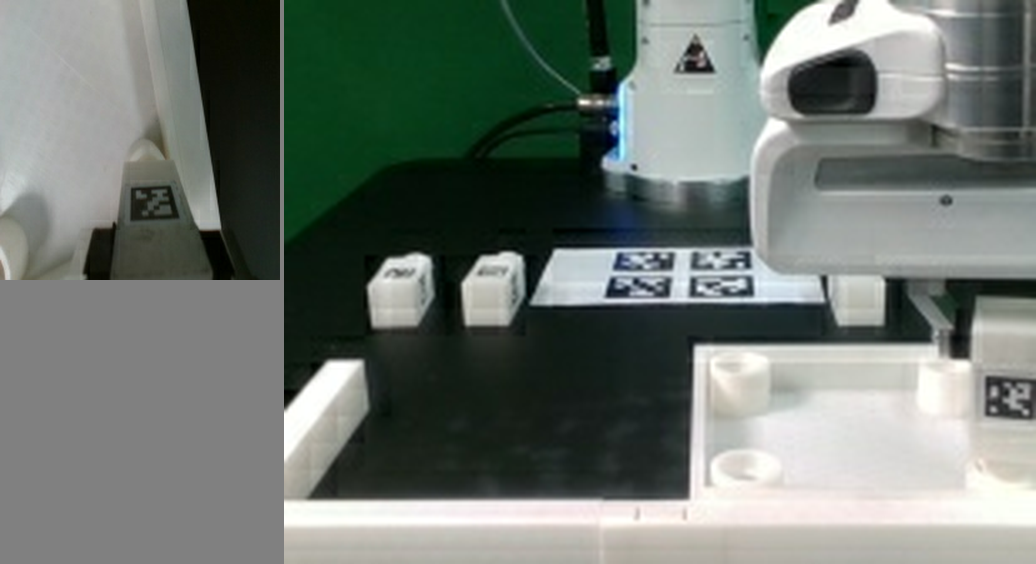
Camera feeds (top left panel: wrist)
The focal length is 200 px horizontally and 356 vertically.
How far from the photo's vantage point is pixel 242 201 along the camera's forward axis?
0.561 feet

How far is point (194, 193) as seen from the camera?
139 millimetres

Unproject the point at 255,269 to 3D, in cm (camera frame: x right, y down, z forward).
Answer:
(10.1, 6.6, 17.5)

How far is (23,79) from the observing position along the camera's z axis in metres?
0.150

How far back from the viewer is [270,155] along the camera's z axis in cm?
17.0

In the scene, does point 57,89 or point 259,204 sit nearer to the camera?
point 57,89

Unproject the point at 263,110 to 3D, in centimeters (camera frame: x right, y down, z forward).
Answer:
(10.2, -1.3, 16.8)

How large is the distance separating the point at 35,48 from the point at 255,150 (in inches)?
7.23

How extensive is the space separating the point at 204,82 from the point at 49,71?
12.2 cm

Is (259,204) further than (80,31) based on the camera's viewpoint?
Yes

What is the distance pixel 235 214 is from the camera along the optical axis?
171 millimetres

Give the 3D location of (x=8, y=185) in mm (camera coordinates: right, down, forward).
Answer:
(-104, 21, 153)

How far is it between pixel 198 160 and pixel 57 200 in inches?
4.32

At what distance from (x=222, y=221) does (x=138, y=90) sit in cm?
9.7

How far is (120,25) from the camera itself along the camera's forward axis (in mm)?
153

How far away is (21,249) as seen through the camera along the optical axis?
0.496 feet

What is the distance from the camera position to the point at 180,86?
13.4 cm

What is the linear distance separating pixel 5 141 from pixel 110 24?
9.5cm

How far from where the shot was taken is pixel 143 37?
154mm

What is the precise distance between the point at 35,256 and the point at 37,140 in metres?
0.052
